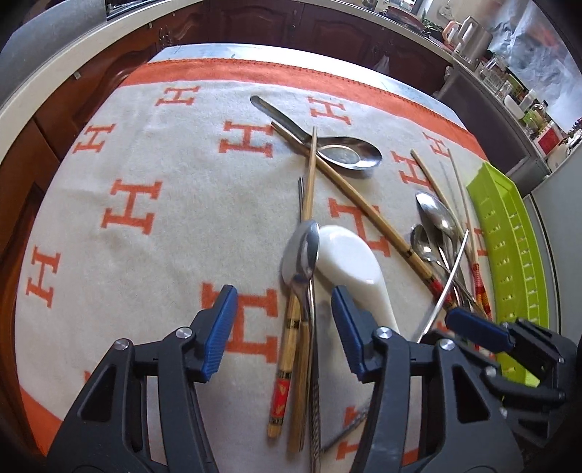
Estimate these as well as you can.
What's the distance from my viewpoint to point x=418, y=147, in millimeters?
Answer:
234 mm
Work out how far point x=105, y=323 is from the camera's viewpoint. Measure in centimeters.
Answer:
10 cm
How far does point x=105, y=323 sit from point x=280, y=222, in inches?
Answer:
6 in
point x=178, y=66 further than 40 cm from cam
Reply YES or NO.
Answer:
NO
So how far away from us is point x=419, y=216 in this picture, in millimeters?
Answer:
181 mm
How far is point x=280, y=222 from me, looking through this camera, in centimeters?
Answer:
15 cm
